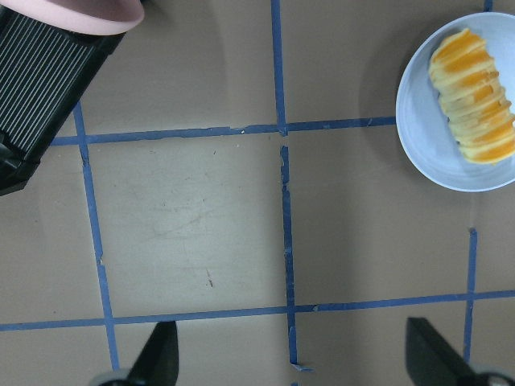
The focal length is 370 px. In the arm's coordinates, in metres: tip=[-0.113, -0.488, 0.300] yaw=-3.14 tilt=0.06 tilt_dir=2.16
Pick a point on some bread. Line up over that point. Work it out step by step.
Bread: at (463, 74)
Where the gripper would land: (263, 201)
Error right in the image ≈ 0.214 m
Error up in the image ≈ 0.142 m
Image right, in the arm's axes = (cos(yaw), sin(yaw)) = (cos(-3.14), sin(-3.14)) = (-1.000, -0.002)
Image up, in the arm's axes = (-sin(yaw), cos(yaw)) = (0.002, -1.000)
Move = error right × image right + error up × image up = 0.214 × (-1.000, -0.002) + 0.142 × (0.002, -1.000) = (-0.214, -0.142) m
New position = tip + move = (-0.113, -0.488) + (-0.214, -0.142) = (-0.327, -0.630) m
Length of the move = √((-0.214)² + (-0.142)²) = 0.257 m
Lined up to begin with (within 0.02 m)? 0.257 ≥ 0.02, so no
